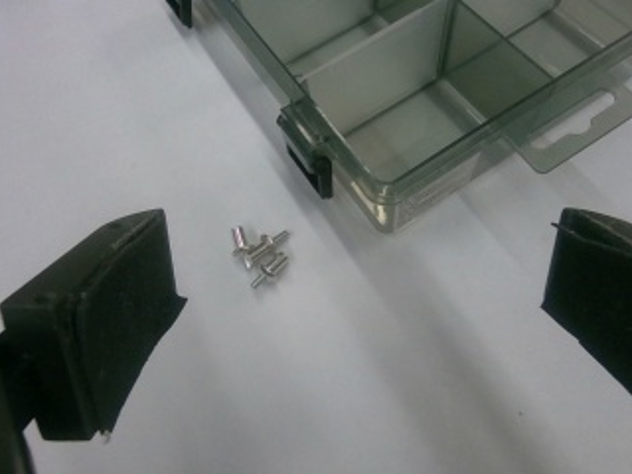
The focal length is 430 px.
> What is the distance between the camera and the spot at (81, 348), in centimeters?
6.4 cm.
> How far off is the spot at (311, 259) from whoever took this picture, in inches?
6.3 in.
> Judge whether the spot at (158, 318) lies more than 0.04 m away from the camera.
Yes.
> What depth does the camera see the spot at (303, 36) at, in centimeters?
18.9 cm.
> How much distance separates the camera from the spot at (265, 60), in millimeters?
149 mm.
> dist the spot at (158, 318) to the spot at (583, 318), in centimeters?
8.2 cm.
